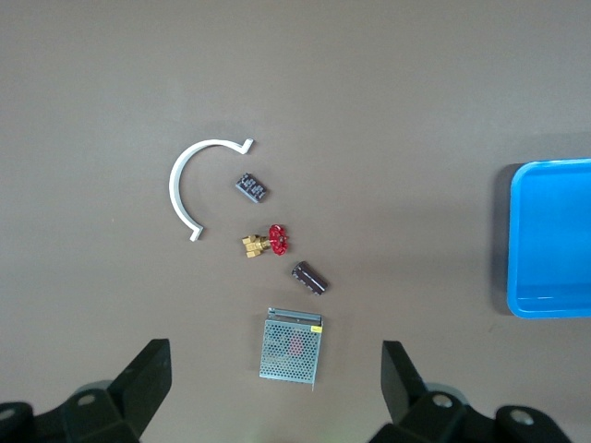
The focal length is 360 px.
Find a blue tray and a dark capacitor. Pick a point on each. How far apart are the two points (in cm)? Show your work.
Blue tray: at (554, 174), depth ≈ 58.8 cm
Dark capacitor: at (310, 278), depth ≈ 61.5 cm
Gap in the image plane ≈ 44.0 cm
Depth gap = 61.5 - 58.8 = 2.7 cm
Straight-line distance = √(gap in the image plane² + depth gap²) = √(44.0² + 2.7²) = 44.1 cm
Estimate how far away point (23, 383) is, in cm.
69.6
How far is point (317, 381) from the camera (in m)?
0.668
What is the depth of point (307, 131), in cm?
60.0
